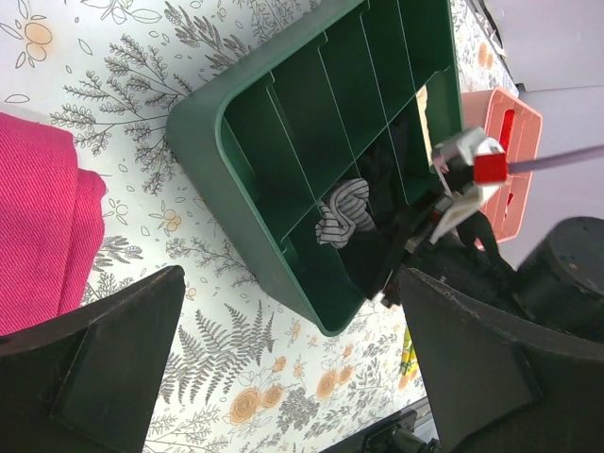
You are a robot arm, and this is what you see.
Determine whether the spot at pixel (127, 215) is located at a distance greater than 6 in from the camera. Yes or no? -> Yes
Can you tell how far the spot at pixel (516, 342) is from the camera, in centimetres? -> About 7.5 cm
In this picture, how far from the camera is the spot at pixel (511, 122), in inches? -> About 24.6 in
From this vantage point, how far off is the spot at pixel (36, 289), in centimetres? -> About 20.0 cm
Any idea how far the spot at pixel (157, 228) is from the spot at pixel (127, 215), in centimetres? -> About 2.5 cm
